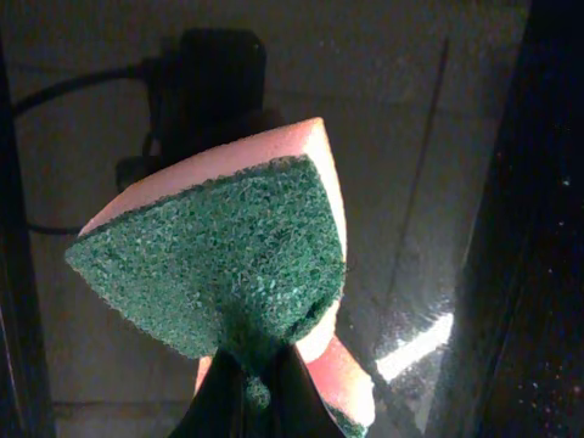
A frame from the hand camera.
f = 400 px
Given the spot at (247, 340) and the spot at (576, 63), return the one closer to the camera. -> The spot at (247, 340)
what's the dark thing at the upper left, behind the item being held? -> It's a black blocky object with what looks like a cable running off to the left, possibly a power adapter.
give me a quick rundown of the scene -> A dark gripper at the bottom is pinching a green and pinkish-orange sponge, which is folding around the grip. Behind it is a dark, glossy surface with a bright light reflection at the lower right. A black object and some cable sit at the upper left.
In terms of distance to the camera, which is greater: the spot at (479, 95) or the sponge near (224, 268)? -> The spot at (479, 95)
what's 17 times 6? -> 17 times 6 is 102.
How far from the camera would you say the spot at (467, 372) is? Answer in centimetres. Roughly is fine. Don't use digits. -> Sixteen centimetres
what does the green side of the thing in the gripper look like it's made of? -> It looks like a rough, fibrous scouring pad material.
